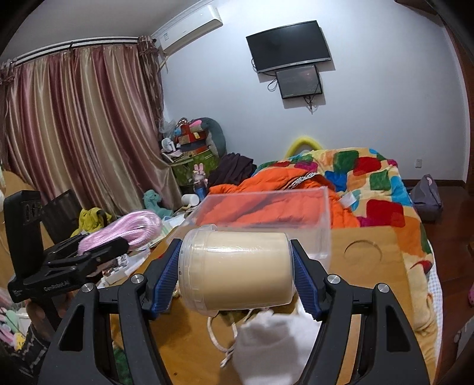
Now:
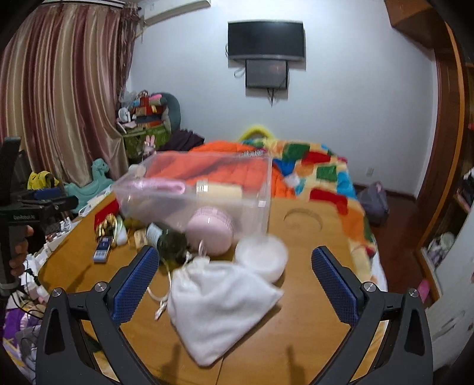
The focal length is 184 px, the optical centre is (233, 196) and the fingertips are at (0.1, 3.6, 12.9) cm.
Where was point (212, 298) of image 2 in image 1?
[276, 352]
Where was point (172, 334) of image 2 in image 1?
[236, 379]
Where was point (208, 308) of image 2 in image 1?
[272, 361]
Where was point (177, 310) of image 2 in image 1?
[242, 363]
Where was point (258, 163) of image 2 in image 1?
[313, 191]
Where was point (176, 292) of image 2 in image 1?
[241, 346]
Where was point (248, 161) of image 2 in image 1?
[303, 190]
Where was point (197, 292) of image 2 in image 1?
[261, 347]
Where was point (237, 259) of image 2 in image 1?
[299, 309]
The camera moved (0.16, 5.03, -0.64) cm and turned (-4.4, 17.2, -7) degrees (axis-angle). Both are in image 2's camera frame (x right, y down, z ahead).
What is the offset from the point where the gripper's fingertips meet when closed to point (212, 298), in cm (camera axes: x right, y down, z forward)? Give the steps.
Same point in image 1: (276, 352)
Lens distortion: too large to triangulate
Depth by eye ≈ 14.6 cm
Right of the camera ≈ -1.9 cm
Down from the camera ≈ 9.2 cm
From the fingertips = (right, down, depth) - fingertips = (-1.9, 9.2, 14.6) - (0.1, 3.6, 12.9) = (-2.0, 5.6, 1.7) cm
Would the fingertips close on that exact spot? no
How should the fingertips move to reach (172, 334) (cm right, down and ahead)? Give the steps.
Same point in image 1: (236, 379)
Lens distortion: too large to triangulate
Depth by eye ≈ 14.1 cm
Right of the camera ≈ -6.3 cm
Down from the camera ≈ 14.2 cm
From the fingertips = (right, down, depth) - fingertips = (-6.3, 14.2, 14.1) - (0.1, 3.6, 12.9) = (-6.4, 10.6, 1.2) cm
Would the fingertips close on that exact spot? no
